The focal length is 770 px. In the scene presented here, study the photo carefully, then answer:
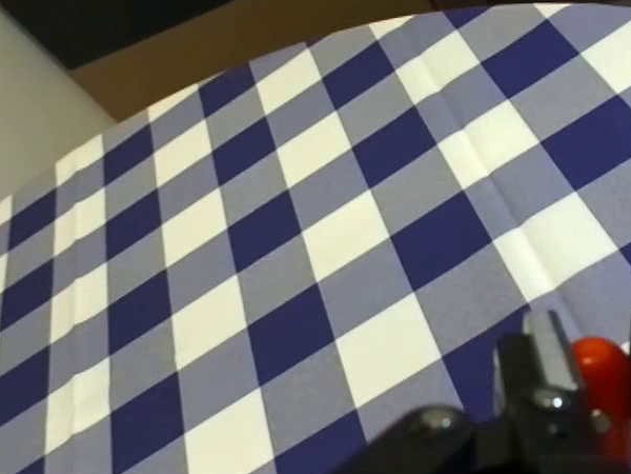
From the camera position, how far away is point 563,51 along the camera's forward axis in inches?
15.43

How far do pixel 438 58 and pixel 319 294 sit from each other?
163 mm

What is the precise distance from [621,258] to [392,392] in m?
0.110

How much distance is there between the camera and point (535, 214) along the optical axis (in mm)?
337

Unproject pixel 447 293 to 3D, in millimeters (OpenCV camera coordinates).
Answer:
(59, 25, 339)

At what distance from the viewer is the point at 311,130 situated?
1.579ft

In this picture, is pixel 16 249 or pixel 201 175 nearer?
pixel 201 175

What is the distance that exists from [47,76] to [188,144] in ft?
2.222

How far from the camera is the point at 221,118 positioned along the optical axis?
0.552 metres

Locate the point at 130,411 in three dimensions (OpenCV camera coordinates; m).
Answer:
(-0.093, 0.090, 0.416)

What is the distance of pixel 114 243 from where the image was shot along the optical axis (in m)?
0.529

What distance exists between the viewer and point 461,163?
0.385 metres

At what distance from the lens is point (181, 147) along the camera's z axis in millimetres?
556

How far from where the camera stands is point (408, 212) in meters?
0.386

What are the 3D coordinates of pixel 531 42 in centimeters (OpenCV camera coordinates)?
(11.7, -10.6, 41.2)

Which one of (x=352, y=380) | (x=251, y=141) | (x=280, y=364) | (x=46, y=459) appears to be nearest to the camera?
(x=352, y=380)

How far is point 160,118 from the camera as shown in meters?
0.602

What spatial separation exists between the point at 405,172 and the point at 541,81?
0.084 m

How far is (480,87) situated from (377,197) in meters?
0.082

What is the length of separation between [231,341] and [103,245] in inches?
6.57

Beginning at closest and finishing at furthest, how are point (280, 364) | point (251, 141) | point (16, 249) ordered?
point (280, 364) → point (251, 141) → point (16, 249)

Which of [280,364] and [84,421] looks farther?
[84,421]

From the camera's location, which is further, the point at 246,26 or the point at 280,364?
the point at 246,26
